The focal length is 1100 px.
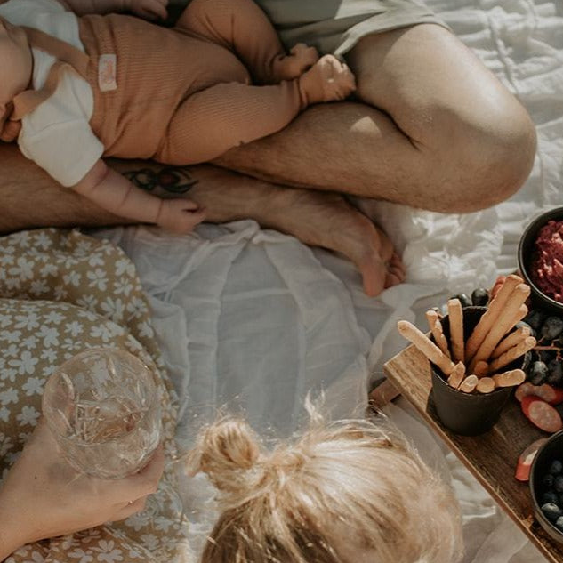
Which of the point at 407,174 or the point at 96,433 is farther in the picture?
the point at 407,174

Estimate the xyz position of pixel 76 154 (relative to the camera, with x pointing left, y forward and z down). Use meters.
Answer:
(0.32, 1.73, -0.20)

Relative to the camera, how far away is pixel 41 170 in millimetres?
1797

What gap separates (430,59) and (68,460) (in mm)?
844

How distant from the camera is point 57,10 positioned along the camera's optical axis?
5.81 ft

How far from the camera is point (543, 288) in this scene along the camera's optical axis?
145cm

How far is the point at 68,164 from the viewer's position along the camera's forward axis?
1728 millimetres

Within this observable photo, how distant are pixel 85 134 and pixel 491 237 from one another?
2.27 feet

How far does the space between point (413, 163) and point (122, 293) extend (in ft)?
1.61

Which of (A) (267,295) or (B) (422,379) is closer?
(B) (422,379)

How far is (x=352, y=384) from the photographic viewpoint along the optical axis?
1.69m

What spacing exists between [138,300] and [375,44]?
552 millimetres

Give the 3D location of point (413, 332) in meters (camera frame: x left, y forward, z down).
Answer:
(-0.15, 1.29, 0.06)

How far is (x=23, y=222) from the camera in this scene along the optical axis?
181cm

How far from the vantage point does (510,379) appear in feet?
4.14

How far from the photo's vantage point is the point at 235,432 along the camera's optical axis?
114cm

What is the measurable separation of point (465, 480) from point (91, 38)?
0.91 metres

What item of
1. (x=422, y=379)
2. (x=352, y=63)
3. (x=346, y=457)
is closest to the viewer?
(x=346, y=457)

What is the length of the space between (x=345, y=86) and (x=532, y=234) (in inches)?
16.9

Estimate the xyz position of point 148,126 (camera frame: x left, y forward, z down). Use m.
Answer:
(0.22, 1.78, -0.25)

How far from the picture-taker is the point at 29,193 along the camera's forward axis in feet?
5.87

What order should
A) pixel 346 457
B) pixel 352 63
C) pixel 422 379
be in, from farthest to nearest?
pixel 352 63
pixel 422 379
pixel 346 457
